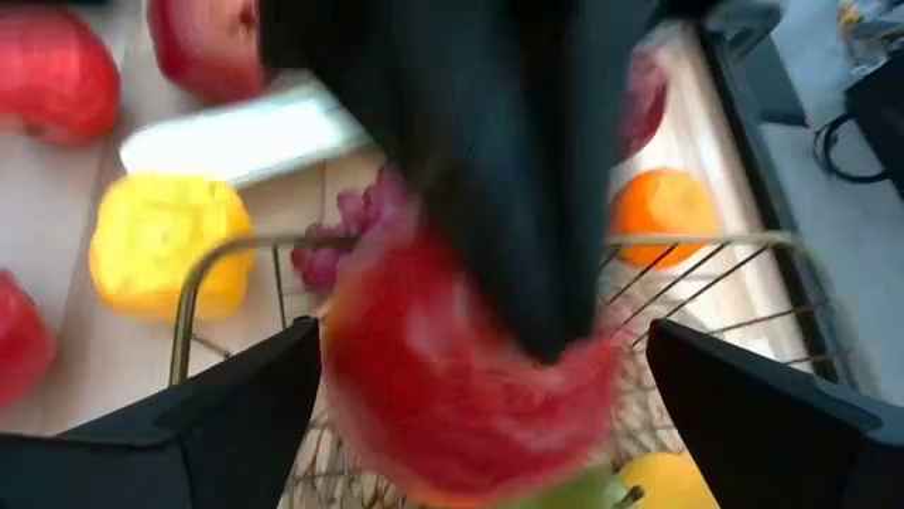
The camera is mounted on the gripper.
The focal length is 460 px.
Is the yellow pepper seen at (167,214) positioned less than 88 mm from the arm's fingertips? Return a boolean.
false

Is the red apple seen at (58,65) positioned less than 350 mm from the arm's fingertips? Return a boolean.
true

